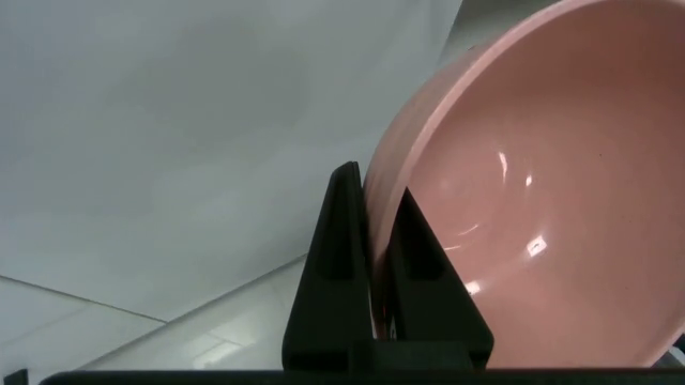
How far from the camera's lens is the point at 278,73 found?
218mm

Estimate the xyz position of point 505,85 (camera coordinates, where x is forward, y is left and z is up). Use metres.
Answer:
(0.137, -0.064, 0.044)

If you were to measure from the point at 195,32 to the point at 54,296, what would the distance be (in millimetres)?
270

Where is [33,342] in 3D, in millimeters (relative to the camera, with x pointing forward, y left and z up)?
(343, 303, -143)

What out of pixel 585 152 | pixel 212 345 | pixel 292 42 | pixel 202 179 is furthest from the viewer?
pixel 212 345

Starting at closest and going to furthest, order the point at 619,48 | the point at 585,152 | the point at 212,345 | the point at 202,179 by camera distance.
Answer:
the point at 619,48 → the point at 585,152 → the point at 202,179 → the point at 212,345

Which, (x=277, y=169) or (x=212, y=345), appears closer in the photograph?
(x=277, y=169)

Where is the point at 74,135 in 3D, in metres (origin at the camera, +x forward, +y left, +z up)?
(0.181, 0.139, 0.032)

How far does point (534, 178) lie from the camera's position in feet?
0.558

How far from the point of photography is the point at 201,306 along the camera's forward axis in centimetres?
51.1

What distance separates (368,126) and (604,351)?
0.240 metres

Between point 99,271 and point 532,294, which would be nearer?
point 532,294

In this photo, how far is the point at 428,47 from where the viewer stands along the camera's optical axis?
0.908 ft

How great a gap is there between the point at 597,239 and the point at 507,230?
0.043 m

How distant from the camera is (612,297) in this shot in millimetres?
168

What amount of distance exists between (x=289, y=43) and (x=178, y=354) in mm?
620

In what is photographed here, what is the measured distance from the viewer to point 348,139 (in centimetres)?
33.2

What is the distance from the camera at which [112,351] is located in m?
0.474

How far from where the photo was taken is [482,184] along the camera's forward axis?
16.7cm

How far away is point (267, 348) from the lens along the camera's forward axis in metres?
0.647

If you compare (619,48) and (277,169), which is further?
(277,169)

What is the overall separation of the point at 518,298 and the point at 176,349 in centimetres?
63.4

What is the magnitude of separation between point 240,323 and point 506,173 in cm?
61.1
